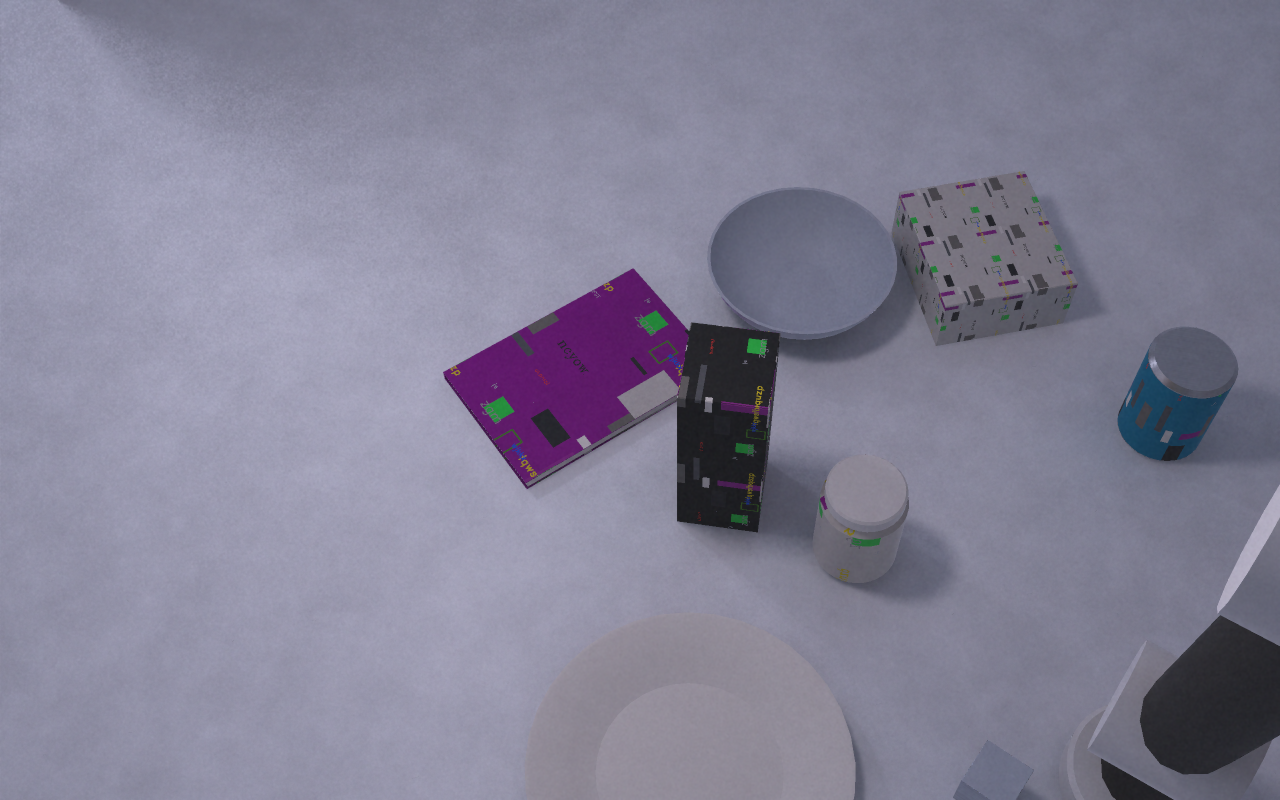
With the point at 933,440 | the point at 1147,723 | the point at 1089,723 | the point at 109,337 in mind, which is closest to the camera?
the point at 1147,723

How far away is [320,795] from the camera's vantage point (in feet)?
3.663

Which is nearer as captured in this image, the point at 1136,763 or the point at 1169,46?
the point at 1136,763

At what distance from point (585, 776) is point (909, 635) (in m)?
0.293

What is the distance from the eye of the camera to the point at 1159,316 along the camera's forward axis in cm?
135.8

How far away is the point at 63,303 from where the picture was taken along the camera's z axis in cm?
139.6

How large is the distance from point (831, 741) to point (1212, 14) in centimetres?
97.9

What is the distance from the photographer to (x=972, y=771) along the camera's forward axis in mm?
1075

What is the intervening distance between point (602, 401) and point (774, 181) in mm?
328

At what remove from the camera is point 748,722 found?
1138mm

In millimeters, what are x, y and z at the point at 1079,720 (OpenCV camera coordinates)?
(353, 257, 1137)

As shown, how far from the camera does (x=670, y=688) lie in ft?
3.790

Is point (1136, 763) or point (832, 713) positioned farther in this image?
point (832, 713)

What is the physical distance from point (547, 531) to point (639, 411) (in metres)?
0.143

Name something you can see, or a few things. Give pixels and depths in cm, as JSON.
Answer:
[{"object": "block", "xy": [993, 776], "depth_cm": 107.2}, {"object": "bowl", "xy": [802, 262], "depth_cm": 139.9}]

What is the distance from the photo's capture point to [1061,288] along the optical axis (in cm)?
130.5

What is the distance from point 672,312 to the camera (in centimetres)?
135.9

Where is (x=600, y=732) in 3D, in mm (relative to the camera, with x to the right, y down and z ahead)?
(-32, 266, 1135)
